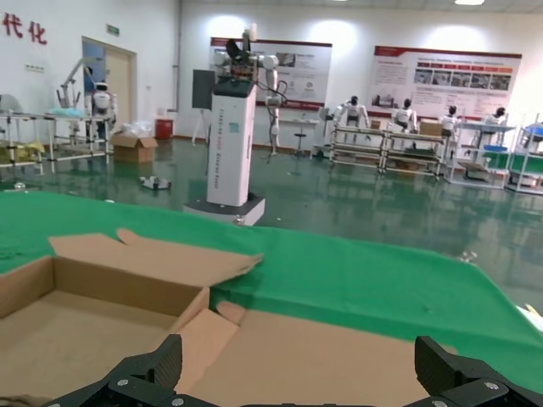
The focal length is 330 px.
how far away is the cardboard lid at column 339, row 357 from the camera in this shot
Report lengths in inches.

15.7 inches

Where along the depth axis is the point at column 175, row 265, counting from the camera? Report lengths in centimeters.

54.6 centimeters

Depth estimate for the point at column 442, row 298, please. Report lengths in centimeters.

56.7 centimeters

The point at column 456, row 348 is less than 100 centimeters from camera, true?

yes

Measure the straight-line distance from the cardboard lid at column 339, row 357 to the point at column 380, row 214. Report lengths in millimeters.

3624 millimeters

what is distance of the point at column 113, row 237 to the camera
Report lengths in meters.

0.672 meters

